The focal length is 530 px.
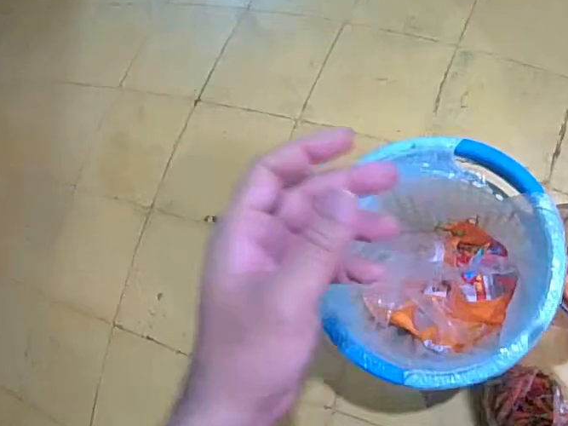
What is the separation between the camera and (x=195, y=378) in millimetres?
245

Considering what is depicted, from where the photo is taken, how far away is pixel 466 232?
629 mm

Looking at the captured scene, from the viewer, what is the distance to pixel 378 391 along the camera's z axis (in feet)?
2.224

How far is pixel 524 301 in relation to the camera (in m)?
0.443

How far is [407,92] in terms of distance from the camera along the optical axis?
789mm

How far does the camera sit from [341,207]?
22.6cm

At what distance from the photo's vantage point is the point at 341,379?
0.691 m

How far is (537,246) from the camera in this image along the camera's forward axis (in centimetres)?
45.4

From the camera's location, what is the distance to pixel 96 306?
85.6cm
